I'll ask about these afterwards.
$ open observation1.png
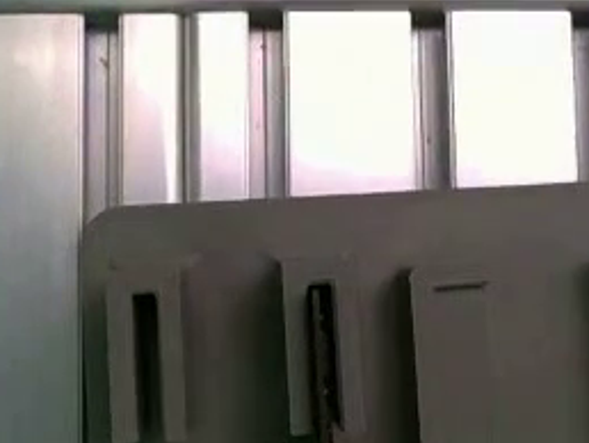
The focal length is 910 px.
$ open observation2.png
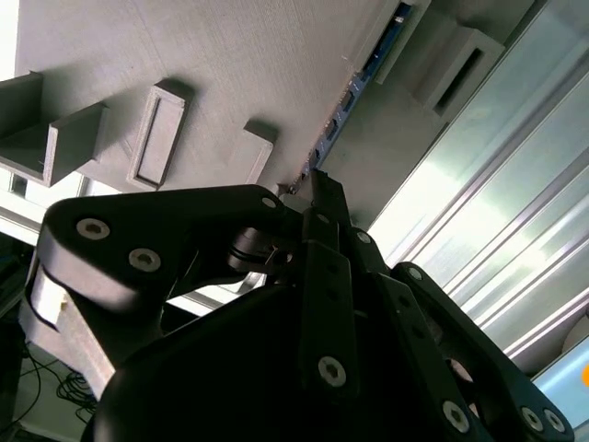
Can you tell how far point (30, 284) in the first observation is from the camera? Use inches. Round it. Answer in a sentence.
Point (30, 284) in the first observation lies at roughly 8 inches from the camera.
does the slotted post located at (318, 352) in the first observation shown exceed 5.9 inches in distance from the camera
yes
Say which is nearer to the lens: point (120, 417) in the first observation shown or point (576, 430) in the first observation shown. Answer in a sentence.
Looking at point (120, 417) in the first observation shown and point (576, 430) in the first observation shown, the camera sits closer to point (120, 417) in the first observation shown.
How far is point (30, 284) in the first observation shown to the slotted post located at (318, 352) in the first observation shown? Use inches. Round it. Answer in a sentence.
Going straight from point (30, 284) in the first observation shown to the slotted post located at (318, 352) in the first observation shown covers 3 inches.
